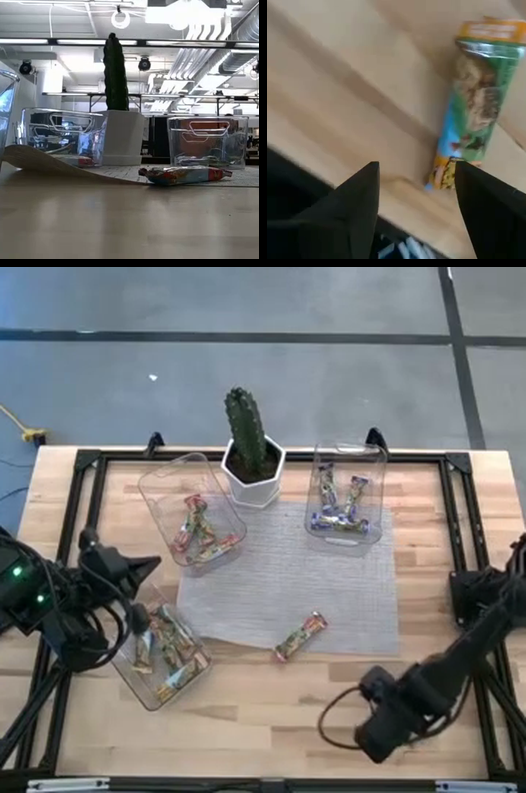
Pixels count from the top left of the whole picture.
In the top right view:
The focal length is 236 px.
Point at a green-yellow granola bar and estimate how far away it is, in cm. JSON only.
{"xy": [477, 108], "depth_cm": 14.4}
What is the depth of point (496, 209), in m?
0.067
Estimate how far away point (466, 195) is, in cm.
8.9
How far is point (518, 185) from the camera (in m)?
0.196
